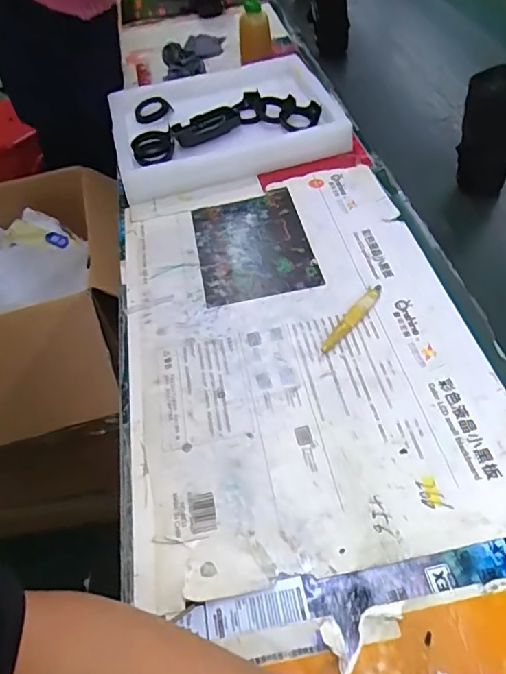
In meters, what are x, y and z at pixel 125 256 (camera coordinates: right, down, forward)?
(-0.172, -0.108, 0.703)

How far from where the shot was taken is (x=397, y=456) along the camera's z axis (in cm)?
47.4

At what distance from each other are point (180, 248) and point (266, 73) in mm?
483

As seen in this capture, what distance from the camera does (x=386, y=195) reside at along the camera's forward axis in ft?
2.38

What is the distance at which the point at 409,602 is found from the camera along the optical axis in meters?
0.40

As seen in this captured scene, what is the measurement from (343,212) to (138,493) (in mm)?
449

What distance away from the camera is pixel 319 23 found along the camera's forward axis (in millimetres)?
1007

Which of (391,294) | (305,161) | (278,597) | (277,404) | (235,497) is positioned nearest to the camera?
(278,597)

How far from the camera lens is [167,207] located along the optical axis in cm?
77.9

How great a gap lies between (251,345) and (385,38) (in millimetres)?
807

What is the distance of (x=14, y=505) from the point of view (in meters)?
1.10

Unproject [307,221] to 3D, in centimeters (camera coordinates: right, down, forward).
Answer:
(7.5, -15.9, 71.5)

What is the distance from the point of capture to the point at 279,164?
0.80 meters

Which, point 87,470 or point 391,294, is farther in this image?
point 87,470

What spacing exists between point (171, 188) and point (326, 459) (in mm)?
485

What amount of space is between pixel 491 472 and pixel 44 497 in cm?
90.7

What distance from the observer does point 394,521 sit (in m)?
0.44

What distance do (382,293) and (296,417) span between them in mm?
191

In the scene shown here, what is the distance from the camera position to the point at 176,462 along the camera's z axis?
0.50m

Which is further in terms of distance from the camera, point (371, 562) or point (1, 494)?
point (1, 494)

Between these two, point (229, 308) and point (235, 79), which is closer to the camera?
point (229, 308)

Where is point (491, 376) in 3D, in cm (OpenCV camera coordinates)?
(23.9, 4.0, 52.1)

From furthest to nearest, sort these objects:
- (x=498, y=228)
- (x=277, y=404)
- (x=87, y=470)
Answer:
(x=87, y=470)
(x=498, y=228)
(x=277, y=404)
